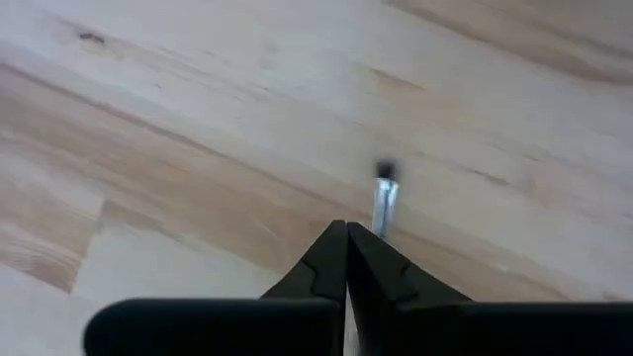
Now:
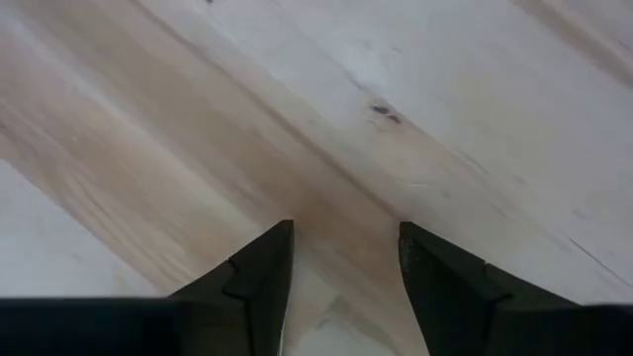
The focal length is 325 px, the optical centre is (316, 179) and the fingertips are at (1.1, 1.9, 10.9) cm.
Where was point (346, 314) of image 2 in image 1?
[118, 214]
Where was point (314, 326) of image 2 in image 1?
[95, 231]
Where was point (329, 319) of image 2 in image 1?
[104, 221]
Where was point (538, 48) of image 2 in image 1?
out of view
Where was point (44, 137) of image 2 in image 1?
out of view
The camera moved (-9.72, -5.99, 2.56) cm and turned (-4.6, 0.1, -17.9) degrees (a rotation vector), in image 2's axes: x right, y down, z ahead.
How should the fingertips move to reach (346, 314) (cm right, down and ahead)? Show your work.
Same point in image 1: (118, 214)
Lens distortion: small
Without the rotation = (118, 214) rotated by (4.6, -0.1, 17.9) degrees = (120, 126)
Disparity in x = 120 - 346 = -226 px
Pixels from centre = 120 - 316 = -196 px
Depth = (focal length * move right - pixels from centre * move ahead) / disparity = (325 * (-9.72) - (-196) * 2.56) / (-226) = (-3159 - (-501.76)) / (-226) = -2657.24 / (-226) = 11.8 cm
Right of the camera = (x - centre x) * depth / focal length = (346 - 316) * 11.8 / 325 = 1.1 cm
Down from the camera = (y - centre y) * depth / focal length = (314 - 179) * 11.8 / 325 = 4.9 cm
From the fingertips = (right, down, depth) - fingertips = (1.1, 4.9, 11.8) - (1.1, 1.9, 10.9) = (0.0, 3.0, 0.9) cm
If I closed now, would that point be between the fingertips? no
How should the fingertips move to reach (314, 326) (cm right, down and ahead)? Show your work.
Same point in image 1: (95, 231)
Lens distortion: small
Without the rotation = (95, 231) rotated by (4.6, -0.1, 17.9) degrees = (93, 135)
Disparity in x = 93 - 314 = -221 px
Pixels from centre = 93 - 316 = -223 px
Depth = (focal length * move right - pixels from centre * move ahead) / disparity = (325 * (-9.72) - (-223) * 2.56) / (-221) = (-3159 - (-570.88)) / (-221) = -2588.12 / (-221) = 11.7 cm
Right of the camera = (x - centre x) * depth / focal length = (314 - 316) * 11.7 / 325 = -0.1 cm
Down from the camera = (y - centre y) * depth / focal length = (326 - 179) * 11.7 / 325 = 5.3 cm
From the fingertips = (right, down, depth) - fingertips = (-0.1, 5.3, 11.7) - (1.1, 1.9, 10.9) = (-1.2, 3.4, 0.8) cm
If I closed now, would that point be between the fingertips? no
